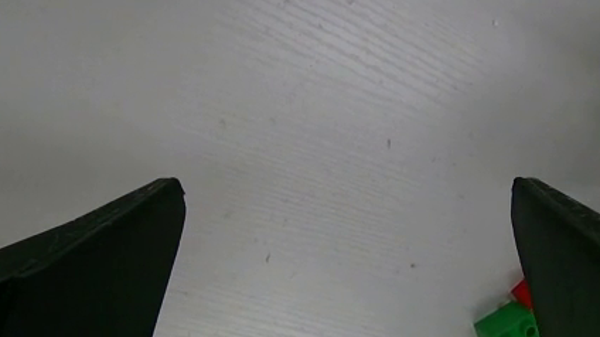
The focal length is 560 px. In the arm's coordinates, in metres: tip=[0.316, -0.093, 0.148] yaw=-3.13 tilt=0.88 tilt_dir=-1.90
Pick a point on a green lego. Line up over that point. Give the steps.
Green lego: pixel (507, 333)
Where the gripper would land: (251, 144)
Gap right in the image ≈ 0.144 m
Gap up in the image ≈ -0.118 m
Image right, in the arm's axes = (cos(yaw), sin(yaw)) = (cos(-3.13), sin(-3.13)) = (-1.000, -0.012)
Image up, in the arm's axes = (-sin(yaw), cos(yaw)) = (0.012, -1.000)
Move = gap right * image right + gap up * image up = 0.144 * (-1.000, -0.012) + (-0.118) * (0.012, -1.000) = (-0.145, 0.116) m
New position = tip + move = (0.316, -0.093) + (-0.145, 0.116) = (0.171, 0.023) m
Length of the move = sqrt((-0.145)^2 + 0.116^2) = 0.186 m
Lined up to begin with (within 0.02 m)? 0.186 >= 0.02, so no
